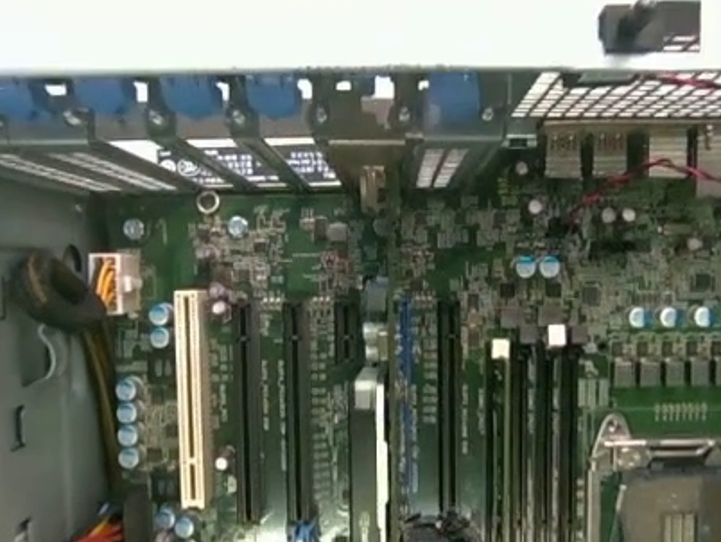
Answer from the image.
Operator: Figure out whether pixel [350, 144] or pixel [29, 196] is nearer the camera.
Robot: pixel [350, 144]
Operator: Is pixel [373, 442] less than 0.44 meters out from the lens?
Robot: yes
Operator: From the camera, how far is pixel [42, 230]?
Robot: 0.253 meters
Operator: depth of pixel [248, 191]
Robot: 0.287 meters
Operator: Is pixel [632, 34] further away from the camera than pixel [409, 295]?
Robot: no
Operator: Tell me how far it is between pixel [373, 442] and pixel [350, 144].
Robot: 0.092 meters
